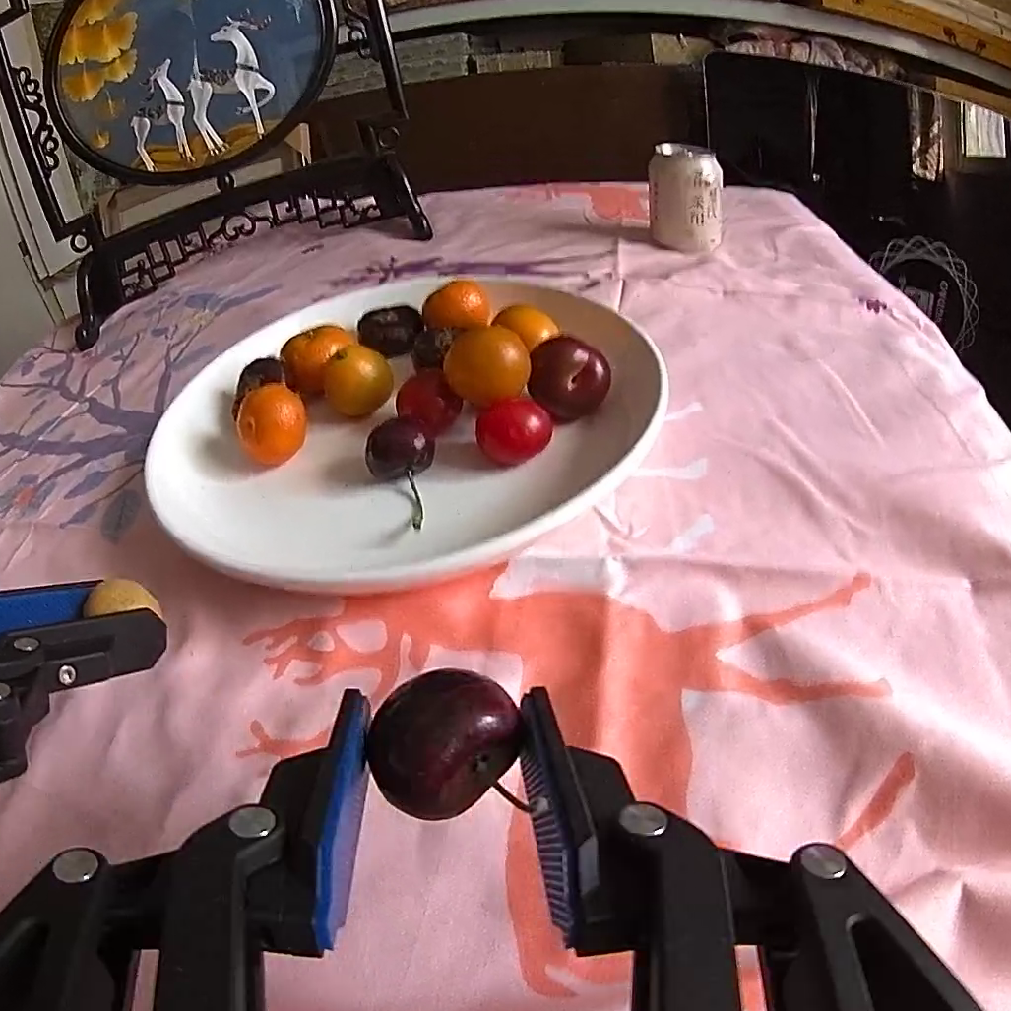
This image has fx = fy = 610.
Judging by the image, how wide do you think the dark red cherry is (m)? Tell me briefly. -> Maybe 0.032 metres.
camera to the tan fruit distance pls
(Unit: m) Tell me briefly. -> About 0.167 metres from the camera.
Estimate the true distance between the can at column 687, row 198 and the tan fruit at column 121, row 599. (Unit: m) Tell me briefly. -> Close to 0.488 metres.
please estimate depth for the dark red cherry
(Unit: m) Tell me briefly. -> The dark red cherry sits about 0.110 metres away.
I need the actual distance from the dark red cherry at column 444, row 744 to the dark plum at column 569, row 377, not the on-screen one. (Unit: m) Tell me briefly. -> Straight line: 0.197 metres.
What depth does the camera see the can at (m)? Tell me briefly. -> About 0.407 metres from the camera.
